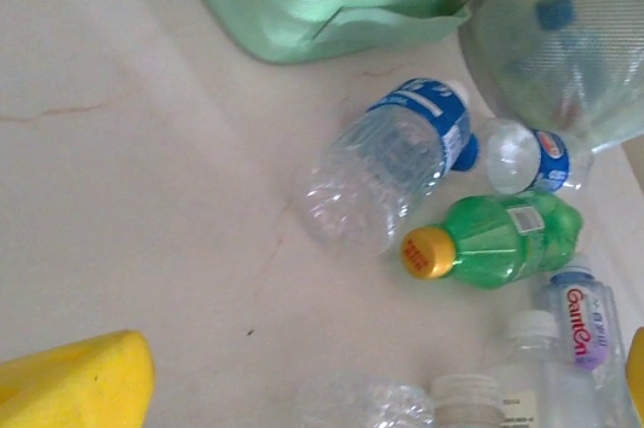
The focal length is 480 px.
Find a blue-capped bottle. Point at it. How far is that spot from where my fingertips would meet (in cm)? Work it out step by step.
Where the fingertips would meet: pixel (388, 353), depth ≈ 9.4 cm
Blue-capped bottle: pixel (553, 11), depth ≈ 39.2 cm
Forward = object depth - fingertip depth = 39.2 - 9.4 = 29.8 cm
Right of the fingertips ≈ 14.2 cm
Down from the fingertips ≈ -17.2 cm
Distance = √(forward² + right² + down²) = √(29.8² + 14.2² + (-17.2)²) = 37.2 cm
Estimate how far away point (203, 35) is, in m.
0.277
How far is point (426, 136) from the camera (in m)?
0.271
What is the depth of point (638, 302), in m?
0.493
